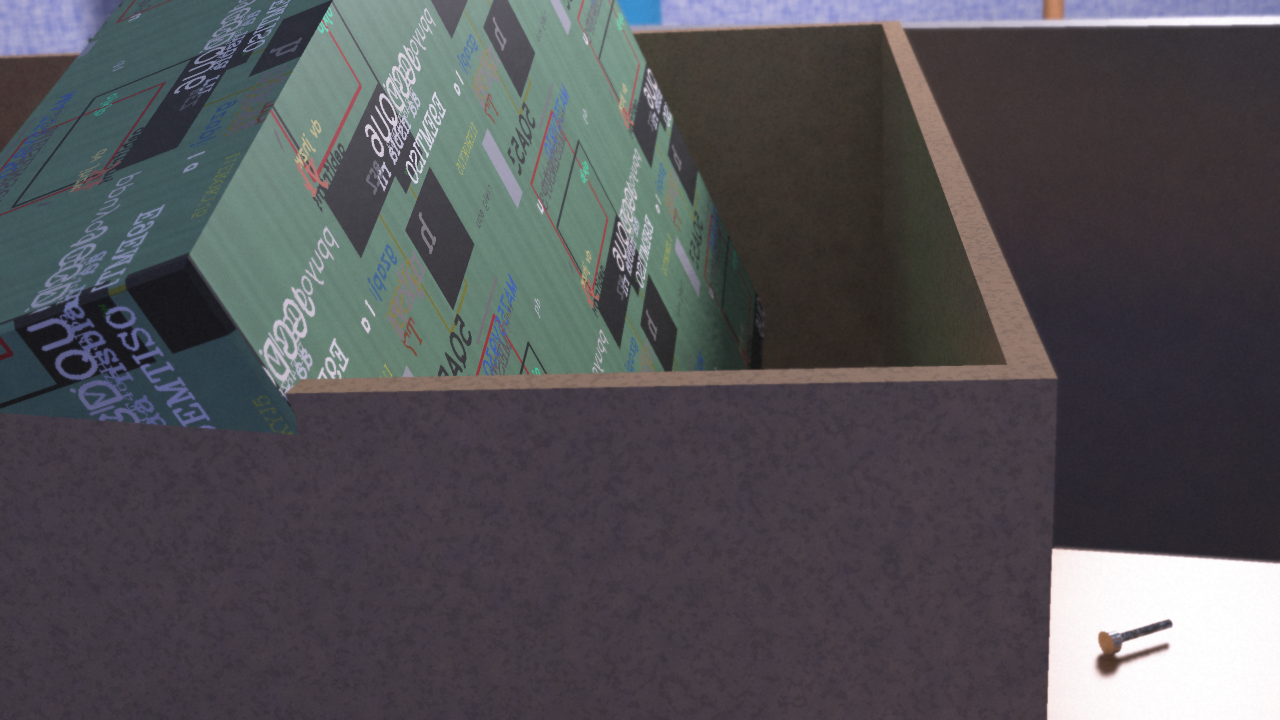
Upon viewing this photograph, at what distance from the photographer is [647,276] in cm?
35.8

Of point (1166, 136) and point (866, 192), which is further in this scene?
point (1166, 136)

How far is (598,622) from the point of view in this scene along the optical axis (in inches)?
8.42

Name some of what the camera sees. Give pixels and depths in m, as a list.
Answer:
- bolt (1116, 639): 0.475 m

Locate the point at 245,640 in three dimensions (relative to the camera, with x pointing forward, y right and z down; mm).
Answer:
(219, -50, 36)

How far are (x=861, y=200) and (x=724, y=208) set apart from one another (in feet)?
0.130

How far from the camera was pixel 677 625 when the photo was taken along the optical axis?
21.3 cm

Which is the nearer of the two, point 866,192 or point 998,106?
point 866,192

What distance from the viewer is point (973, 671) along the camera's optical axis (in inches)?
8.34

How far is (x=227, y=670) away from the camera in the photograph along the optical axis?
0.723ft

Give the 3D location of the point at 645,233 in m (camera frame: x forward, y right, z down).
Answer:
(0.366, 0.001, -0.027)

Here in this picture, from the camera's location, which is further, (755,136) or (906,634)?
(755,136)

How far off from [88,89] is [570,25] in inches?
4.62

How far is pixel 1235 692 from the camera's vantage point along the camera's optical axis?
1.496 feet

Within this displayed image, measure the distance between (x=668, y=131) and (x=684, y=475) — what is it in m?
0.212

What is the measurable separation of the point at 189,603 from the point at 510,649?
41 millimetres

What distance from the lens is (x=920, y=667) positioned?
0.212 meters

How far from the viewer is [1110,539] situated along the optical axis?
2.707ft
